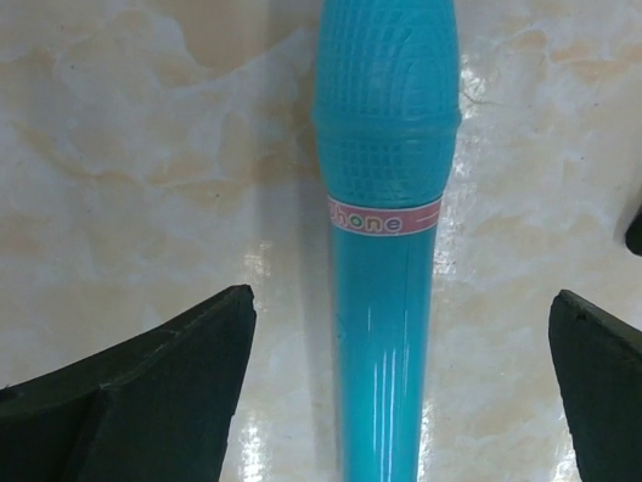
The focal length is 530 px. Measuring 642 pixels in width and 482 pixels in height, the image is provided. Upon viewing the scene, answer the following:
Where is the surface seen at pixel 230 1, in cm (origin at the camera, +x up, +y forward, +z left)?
(7.3, 16.5, 2.7)

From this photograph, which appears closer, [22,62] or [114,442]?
[114,442]

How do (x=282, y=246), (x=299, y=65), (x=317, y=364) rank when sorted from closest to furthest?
(x=299, y=65)
(x=282, y=246)
(x=317, y=364)

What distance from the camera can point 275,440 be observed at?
227 mm

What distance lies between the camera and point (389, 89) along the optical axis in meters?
0.138

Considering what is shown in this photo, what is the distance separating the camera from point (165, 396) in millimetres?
101

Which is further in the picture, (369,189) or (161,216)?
(161,216)

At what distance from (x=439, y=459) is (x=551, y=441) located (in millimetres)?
60

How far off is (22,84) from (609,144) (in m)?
0.206

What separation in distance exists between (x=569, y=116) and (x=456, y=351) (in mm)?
108

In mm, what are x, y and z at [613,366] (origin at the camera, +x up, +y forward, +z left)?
(-25, 95, -57)

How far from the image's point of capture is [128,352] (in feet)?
0.337

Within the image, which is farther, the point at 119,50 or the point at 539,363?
the point at 539,363

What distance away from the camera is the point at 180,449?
10.8 centimetres

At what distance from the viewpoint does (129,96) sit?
0.172 m

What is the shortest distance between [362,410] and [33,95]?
0.478 feet

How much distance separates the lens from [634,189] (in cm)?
20.6

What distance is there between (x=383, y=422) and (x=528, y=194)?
0.104 meters

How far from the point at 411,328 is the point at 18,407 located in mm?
124

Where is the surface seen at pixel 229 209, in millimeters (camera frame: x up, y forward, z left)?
(11, 188, 31)

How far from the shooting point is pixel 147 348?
0.104m

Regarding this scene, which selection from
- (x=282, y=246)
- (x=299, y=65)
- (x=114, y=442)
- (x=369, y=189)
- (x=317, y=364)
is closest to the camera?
(x=114, y=442)

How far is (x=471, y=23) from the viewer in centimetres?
17.4
